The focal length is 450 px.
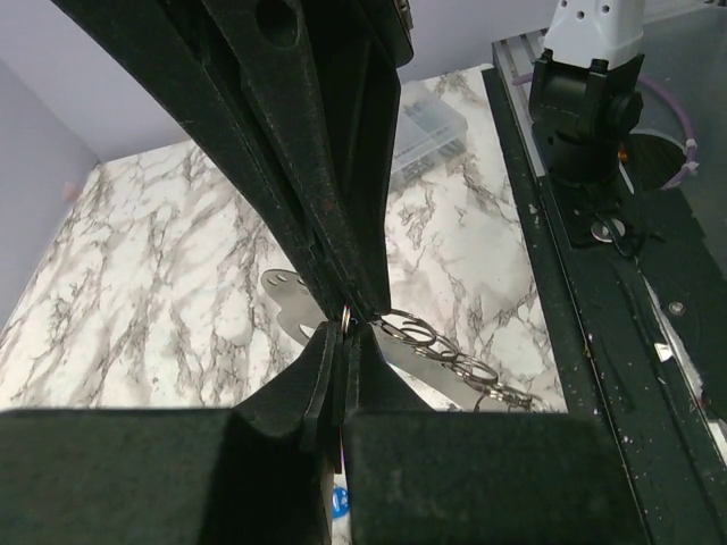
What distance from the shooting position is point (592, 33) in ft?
1.138

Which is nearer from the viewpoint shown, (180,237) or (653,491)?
(653,491)

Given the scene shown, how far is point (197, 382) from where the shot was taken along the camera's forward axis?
1.566 ft

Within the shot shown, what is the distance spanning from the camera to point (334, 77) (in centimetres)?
12.3

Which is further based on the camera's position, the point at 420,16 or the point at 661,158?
the point at 420,16

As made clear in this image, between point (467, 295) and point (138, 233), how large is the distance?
1.648ft

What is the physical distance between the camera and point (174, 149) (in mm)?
778

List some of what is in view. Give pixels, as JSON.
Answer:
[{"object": "clear plastic box", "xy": [426, 142]}, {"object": "flat silvery key", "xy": [286, 302]}, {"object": "thin silvery keyring", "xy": [344, 320]}]

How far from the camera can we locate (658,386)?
35.1cm

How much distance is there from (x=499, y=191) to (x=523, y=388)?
9.36 inches

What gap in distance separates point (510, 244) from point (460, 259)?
0.177ft

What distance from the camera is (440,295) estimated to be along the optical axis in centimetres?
45.5

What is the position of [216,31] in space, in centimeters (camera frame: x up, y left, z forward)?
(5.4, 3.3, 9.7)

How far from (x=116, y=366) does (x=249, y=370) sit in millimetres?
181

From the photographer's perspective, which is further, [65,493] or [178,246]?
[178,246]

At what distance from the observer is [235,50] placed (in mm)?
92

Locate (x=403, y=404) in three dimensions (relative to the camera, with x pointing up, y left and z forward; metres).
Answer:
(-0.023, -0.007, 0.080)

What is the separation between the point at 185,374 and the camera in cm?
48.8
